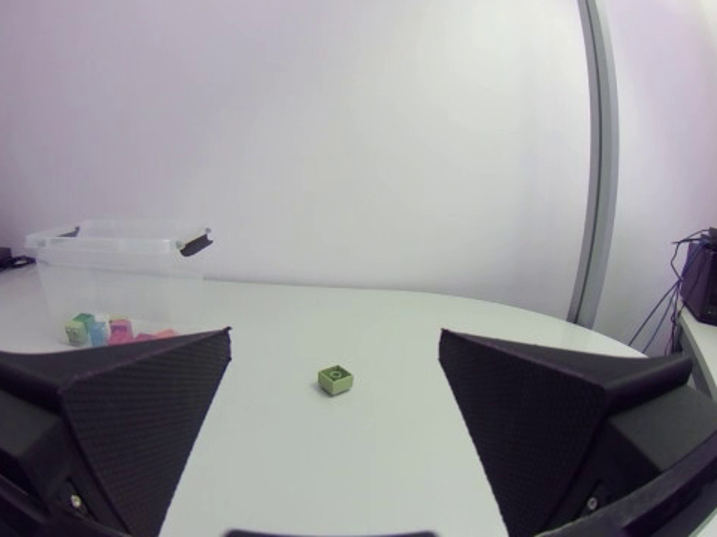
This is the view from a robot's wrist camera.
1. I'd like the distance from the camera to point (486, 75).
0.690 meters
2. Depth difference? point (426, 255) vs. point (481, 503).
0.577 meters
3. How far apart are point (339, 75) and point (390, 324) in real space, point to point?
0.545 meters
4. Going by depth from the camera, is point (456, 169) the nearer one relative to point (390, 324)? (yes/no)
No
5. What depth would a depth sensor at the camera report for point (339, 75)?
0.671 meters
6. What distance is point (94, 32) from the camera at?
0.558 meters
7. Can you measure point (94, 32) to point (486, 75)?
1.085 meters
